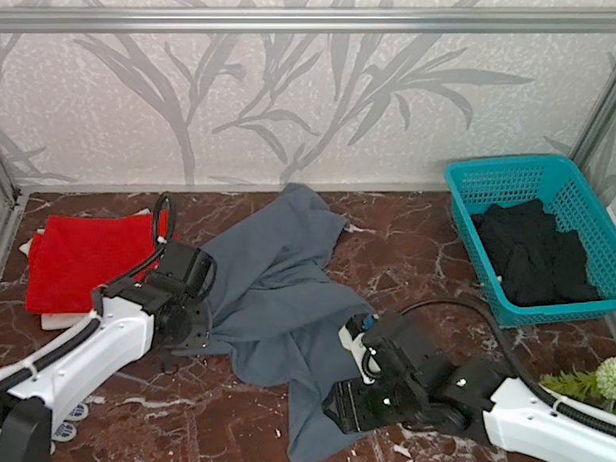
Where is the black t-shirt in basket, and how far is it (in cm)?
(512, 244), 107.4 cm
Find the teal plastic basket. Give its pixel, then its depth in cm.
(543, 246), 110.8 cm
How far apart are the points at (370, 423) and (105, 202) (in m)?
0.744
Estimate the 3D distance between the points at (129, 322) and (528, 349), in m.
0.721
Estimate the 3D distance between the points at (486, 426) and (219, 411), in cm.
46.6
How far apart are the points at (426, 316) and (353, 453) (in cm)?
29.5
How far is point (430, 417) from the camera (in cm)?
61.9
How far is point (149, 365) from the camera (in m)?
0.981
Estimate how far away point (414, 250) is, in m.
1.146
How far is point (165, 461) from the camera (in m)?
0.876
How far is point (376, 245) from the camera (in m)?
1.159
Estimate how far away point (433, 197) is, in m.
1.246
